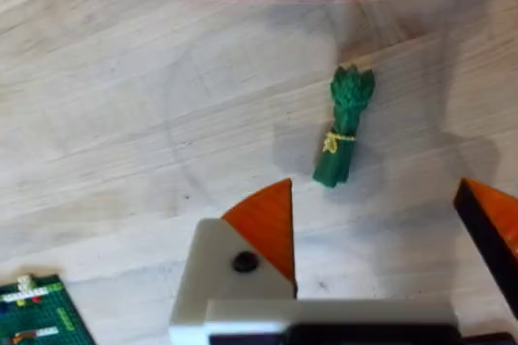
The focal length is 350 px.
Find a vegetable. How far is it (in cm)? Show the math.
Position in the image: (343, 126)
Edges: (322, 184), (357, 68)
Size in pixels = √((357 - 322)² + (184 - 68)²) = 121 px
True size ≈ 9.8 cm
Depth = focal length × true size / size in pixels = 350 × 9.8 / 121 = 28.3 cm
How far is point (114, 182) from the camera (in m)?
0.363
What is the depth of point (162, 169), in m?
0.349
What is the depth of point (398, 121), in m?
0.297
